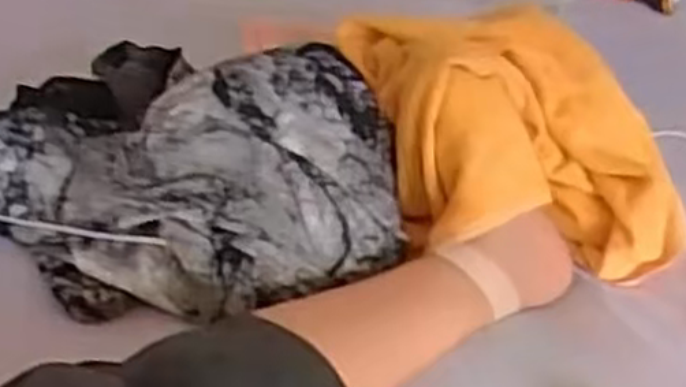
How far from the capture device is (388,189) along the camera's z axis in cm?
81.5

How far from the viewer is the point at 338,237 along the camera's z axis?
0.770 meters

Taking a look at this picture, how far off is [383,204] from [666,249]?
229 mm

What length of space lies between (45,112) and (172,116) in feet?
0.380

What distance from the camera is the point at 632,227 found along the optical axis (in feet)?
2.606

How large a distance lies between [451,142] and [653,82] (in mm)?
488

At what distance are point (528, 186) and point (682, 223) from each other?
0.131 metres

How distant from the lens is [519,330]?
0.770 metres

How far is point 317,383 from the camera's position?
637 millimetres

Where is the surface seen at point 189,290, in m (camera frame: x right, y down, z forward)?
(-0.107, 0.069, 0.766)

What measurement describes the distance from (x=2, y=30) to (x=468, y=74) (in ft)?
2.387

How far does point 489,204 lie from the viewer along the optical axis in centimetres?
75.9

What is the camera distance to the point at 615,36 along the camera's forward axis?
1158 mm

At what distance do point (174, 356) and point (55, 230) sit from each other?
0.227 meters

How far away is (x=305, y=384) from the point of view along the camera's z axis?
0.635 m

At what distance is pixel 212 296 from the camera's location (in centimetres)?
75.4

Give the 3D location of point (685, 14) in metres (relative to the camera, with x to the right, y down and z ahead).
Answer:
(0.406, -0.213, 1.156)

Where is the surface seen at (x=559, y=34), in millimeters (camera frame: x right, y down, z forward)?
(188, -138, 860)
